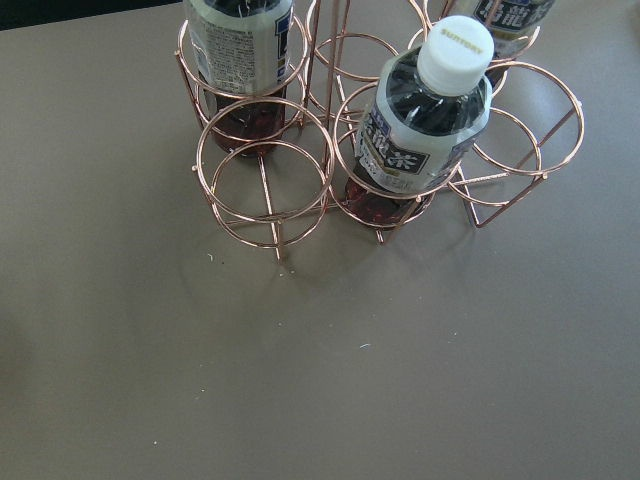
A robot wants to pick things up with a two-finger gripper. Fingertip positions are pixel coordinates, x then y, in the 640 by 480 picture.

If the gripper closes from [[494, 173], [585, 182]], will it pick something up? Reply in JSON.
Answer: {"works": true}

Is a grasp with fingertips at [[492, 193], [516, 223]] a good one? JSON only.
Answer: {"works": false, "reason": "misses"}

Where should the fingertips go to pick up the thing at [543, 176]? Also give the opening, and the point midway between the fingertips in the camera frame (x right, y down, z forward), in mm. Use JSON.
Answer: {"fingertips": [[527, 166], [552, 194]], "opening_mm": 26, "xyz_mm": [157, -45, 332]}

